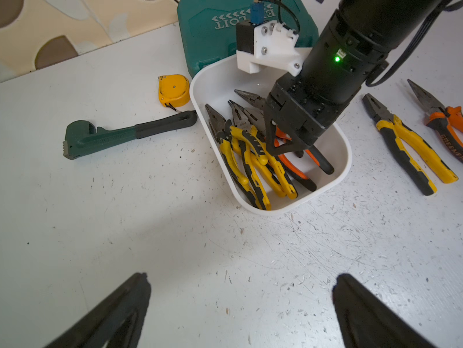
[INFO] the storage box seen at (x=341, y=144) fingertip range: 224mm.
[INFO] end effector aim correction toward the case seen at (x=205, y=39): Left by 66mm, then up by 131mm.
[INFO] jaw tip to the pipe wrench seen at (x=109, y=134) distance: 347mm.
